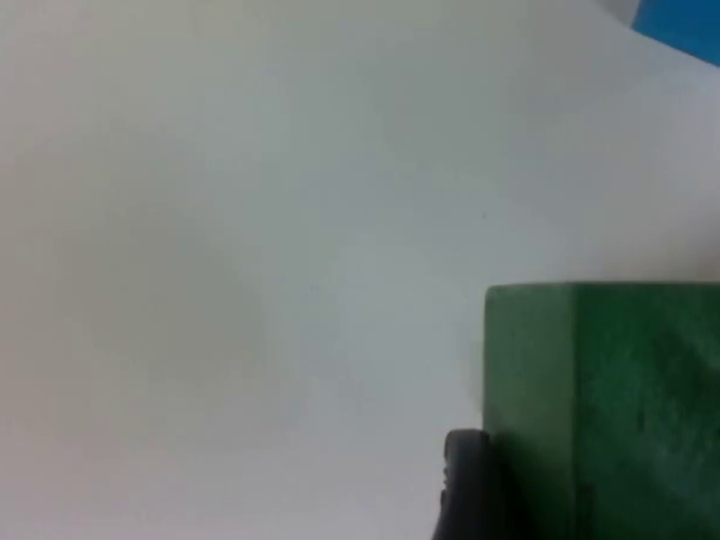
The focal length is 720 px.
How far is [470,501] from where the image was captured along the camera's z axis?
3.51 inches

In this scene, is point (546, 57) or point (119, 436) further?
point (546, 57)

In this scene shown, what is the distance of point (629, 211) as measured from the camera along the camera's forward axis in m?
0.343

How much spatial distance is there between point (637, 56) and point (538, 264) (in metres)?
0.118

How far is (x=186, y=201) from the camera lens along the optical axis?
12.85 inches

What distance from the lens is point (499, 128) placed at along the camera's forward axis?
34.6 cm

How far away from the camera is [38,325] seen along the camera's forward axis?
311 mm

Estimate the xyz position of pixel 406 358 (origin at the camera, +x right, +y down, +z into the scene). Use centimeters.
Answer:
(2.1, 3.9, 32.2)

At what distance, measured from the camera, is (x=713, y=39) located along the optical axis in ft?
1.122

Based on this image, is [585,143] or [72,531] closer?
[72,531]

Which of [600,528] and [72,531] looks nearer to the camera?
[600,528]

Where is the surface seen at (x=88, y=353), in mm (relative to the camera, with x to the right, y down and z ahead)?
(-115, 36, 311)

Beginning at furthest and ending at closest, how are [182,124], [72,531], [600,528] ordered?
[182,124], [72,531], [600,528]

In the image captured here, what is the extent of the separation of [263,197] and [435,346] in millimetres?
103

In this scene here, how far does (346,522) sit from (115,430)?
0.104m

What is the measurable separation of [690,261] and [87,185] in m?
0.278

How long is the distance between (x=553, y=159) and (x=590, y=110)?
0.031 metres

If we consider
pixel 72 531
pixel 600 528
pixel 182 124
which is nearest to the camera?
pixel 600 528

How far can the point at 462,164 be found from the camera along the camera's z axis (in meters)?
0.341

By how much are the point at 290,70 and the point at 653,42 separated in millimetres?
178

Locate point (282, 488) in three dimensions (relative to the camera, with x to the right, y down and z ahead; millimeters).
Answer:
(-33, 92, 307)

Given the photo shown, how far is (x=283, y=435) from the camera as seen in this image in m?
0.311

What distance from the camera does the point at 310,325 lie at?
321mm
